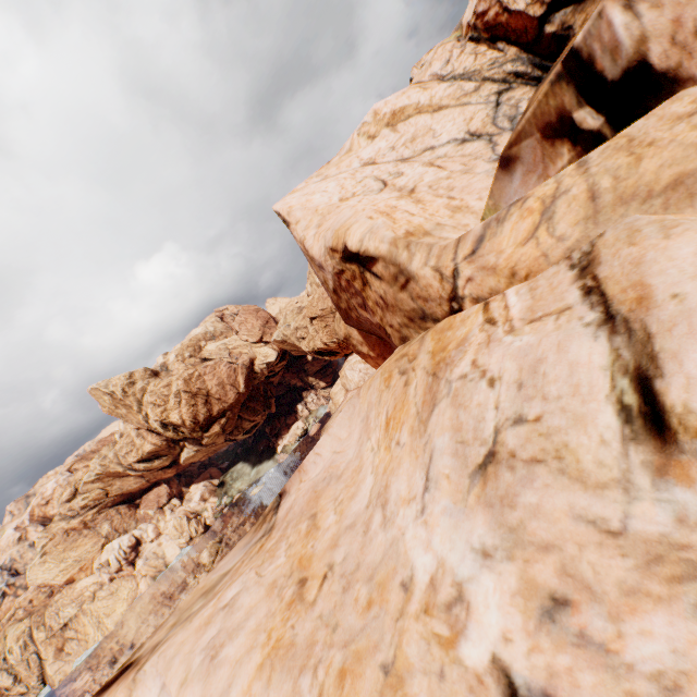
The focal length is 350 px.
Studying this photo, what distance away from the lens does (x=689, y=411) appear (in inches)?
131

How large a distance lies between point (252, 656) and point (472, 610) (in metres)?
3.95

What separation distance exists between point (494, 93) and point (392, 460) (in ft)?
57.2

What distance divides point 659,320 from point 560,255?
2.87 m

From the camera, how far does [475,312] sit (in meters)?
7.67

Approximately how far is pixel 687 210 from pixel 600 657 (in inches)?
232

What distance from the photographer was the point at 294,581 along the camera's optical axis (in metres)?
6.60

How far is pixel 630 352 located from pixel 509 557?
2768mm

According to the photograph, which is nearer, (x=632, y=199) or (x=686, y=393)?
(x=686, y=393)

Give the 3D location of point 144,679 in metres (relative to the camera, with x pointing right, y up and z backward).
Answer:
(-4.19, -6.78, -7.15)

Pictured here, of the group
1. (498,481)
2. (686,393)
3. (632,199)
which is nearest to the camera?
(686,393)

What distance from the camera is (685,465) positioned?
325 centimetres

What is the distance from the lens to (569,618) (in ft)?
12.4

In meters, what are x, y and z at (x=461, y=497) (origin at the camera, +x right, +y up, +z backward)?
(1.64, -2.16, -5.06)

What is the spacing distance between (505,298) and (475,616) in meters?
5.29

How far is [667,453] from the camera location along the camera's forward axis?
3367 millimetres

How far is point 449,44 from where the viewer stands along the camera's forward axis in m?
18.4

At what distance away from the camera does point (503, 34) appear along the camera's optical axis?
52.3 ft

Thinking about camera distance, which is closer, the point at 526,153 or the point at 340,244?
the point at 526,153

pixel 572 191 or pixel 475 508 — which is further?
pixel 572 191

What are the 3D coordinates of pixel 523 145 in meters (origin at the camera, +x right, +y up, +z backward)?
(4.05, 4.71, -8.08)

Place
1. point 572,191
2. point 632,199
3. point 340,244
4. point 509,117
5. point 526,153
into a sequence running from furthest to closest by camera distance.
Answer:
point 509,117 → point 340,244 → point 526,153 → point 572,191 → point 632,199

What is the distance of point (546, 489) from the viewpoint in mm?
4066
